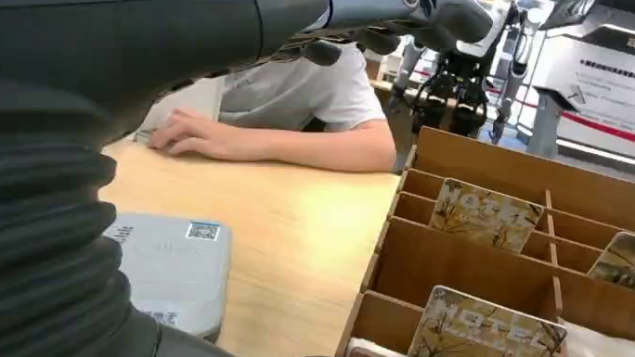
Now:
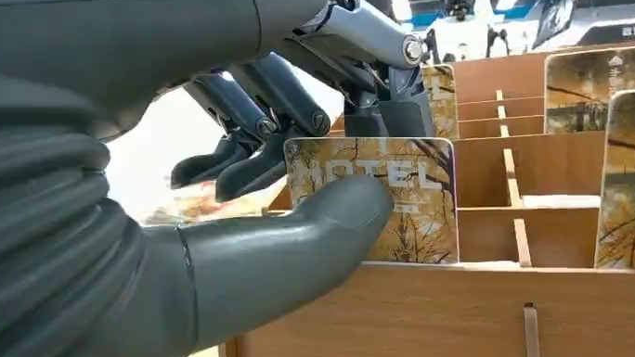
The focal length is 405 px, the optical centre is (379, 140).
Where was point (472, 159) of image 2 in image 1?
[521, 277]
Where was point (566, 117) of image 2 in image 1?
[610, 270]
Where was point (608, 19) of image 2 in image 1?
[620, 24]
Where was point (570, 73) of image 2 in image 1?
[630, 248]
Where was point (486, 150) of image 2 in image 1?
[536, 271]
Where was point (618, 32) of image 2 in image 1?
[623, 41]
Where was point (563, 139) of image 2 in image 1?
[600, 285]
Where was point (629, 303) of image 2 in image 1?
out of view
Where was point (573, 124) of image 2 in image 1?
[612, 276]
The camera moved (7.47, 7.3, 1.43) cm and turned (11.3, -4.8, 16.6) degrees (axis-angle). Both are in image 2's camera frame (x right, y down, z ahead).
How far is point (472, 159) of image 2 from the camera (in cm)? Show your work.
Match in image 1: (521, 277)
Lens distortion: small
With the camera's turn undone = (521, 277) rotated by (-11.3, 4.8, -16.6) degrees = (624, 321)
Parallax in y = 321 - 159 = 162 px
Pixels from centre = 321 - 140 = 181 px
Depth = (focal length × move down - pixels from centre × move ahead) / parallax = (405 × 7.3 - 181 × 1.43) / 162 = (2956.5 - 258.83) / 162 = 2697.67 / 162 = 16.7 cm
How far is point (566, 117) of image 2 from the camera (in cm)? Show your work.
Match in image 1: (610, 270)
Lens distortion: small
With the camera's turn undone = (610, 270) rotated by (-11.3, 4.8, -16.6) degrees = (721, 285)
Parallax in y = 285 - 117 = 168 px
Pixels from centre = 285 - 140 = 145 px
Depth = (focal length × move down - pixels from centre × move ahead) / parallax = (405 × 7.3 - 145 × 1.43) / 168 = (2956.5 - 207.35) / 168 = 2749.15 / 168 = 16.4 cm
